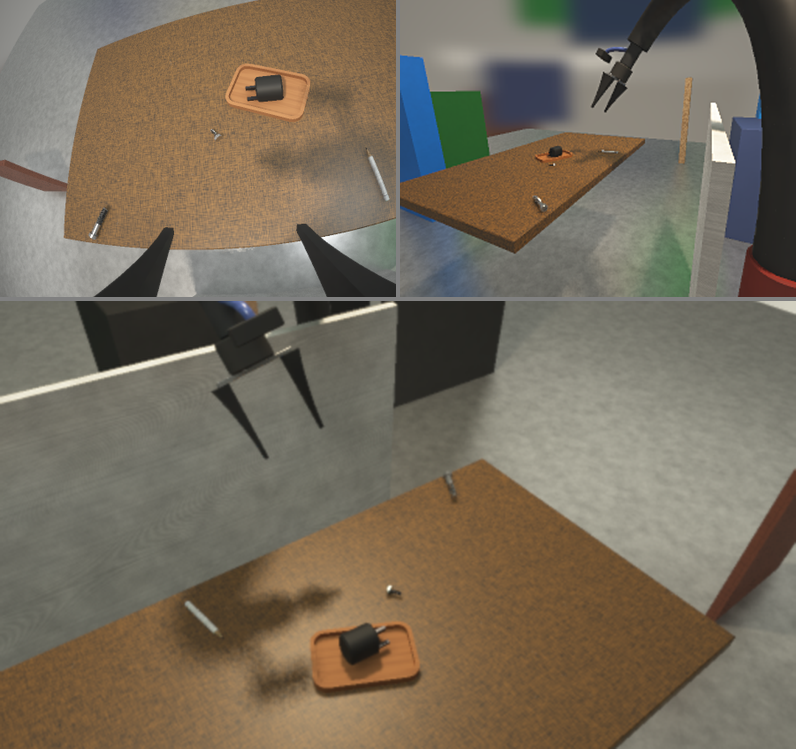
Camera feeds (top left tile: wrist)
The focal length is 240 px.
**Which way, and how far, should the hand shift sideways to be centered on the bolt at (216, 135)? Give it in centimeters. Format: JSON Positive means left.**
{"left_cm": 1.6}

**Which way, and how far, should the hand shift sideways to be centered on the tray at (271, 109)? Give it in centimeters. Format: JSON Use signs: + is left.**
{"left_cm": -8.0}

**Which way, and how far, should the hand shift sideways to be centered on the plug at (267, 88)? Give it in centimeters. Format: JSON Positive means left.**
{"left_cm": -6.7}

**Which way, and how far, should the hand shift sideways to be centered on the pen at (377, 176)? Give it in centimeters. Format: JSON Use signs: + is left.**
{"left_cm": -23.5}

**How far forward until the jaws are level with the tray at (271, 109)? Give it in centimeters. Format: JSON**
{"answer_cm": 26.6}

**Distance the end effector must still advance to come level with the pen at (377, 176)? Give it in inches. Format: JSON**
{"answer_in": 6.2}

